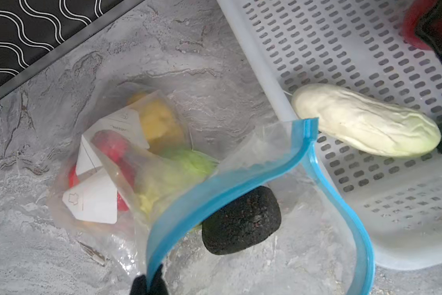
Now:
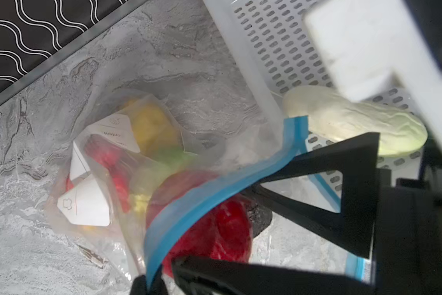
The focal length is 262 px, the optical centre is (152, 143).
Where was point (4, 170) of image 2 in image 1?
[5, 164]
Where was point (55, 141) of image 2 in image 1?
[56, 136]
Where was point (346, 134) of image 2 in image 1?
[357, 134]
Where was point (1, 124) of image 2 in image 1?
[2, 117]
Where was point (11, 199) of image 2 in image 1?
[11, 194]
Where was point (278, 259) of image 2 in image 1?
[283, 260]
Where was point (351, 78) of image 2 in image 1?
moved
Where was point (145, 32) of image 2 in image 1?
[150, 26]
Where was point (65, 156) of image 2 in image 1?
[68, 151]
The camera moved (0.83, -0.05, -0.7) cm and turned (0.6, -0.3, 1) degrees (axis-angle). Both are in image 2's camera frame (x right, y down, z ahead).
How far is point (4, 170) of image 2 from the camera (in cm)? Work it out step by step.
In image 1: (5, 164)
Lens distortion: small
Without the rotation = (5, 164) rotated by (-0.6, 0.3, -1) degrees = (7, 169)
Shift in x = 7 - 4 = 3 px, too small to triangulate
Depth ≈ 44.8 cm
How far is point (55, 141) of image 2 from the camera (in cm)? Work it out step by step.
In image 1: (56, 136)
Lens distortion: small
Without the rotation = (56, 136) rotated by (-0.6, 0.3, -1) degrees = (57, 140)
Shift in x = 57 - 55 = 2 px, too small to triangulate
Depth ≈ 42.5 cm
